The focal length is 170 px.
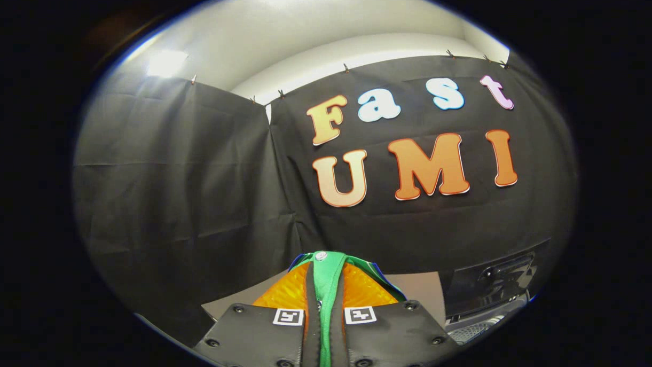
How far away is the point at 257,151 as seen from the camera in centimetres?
116.2

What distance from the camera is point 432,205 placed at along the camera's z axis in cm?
77.0

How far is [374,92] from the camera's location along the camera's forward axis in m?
0.93

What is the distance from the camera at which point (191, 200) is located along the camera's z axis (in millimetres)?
706

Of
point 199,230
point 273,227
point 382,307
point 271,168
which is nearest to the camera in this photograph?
point 382,307

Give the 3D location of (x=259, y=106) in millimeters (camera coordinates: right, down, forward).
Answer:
(-563, -765, 1281)

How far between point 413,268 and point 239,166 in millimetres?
1267

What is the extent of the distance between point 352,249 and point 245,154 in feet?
3.27

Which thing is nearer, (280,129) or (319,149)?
(319,149)

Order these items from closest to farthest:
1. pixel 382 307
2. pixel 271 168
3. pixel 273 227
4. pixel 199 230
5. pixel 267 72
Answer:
pixel 382 307 < pixel 199 230 < pixel 273 227 < pixel 271 168 < pixel 267 72

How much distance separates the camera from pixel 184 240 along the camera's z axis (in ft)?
1.97

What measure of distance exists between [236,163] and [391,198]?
0.95 m

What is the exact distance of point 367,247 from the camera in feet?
3.14

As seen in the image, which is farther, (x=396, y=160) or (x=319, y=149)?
(x=319, y=149)

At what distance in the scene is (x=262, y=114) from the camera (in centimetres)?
129.2

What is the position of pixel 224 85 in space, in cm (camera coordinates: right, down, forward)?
(-158.9, -180.2, 198.1)

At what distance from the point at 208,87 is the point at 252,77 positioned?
58.60 inches

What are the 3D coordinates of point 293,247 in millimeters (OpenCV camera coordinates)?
(-220, 503, 1113)

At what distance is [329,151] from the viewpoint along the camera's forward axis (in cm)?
108.9

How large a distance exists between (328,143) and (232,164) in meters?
0.62

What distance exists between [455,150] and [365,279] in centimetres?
91.1

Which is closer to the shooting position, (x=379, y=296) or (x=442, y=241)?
(x=379, y=296)

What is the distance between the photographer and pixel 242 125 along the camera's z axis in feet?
3.63
